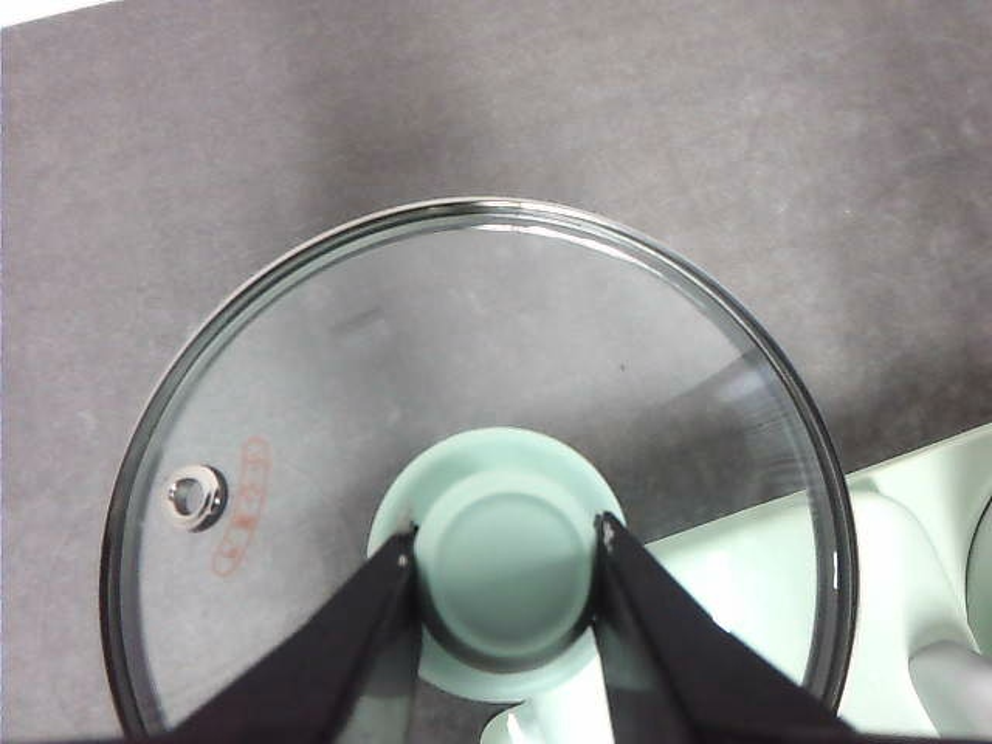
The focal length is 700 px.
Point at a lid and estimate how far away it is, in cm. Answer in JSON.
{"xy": [242, 533], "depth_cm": 15.4}
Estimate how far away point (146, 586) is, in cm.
14.3
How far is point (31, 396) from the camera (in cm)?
35.0
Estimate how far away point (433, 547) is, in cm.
10.6
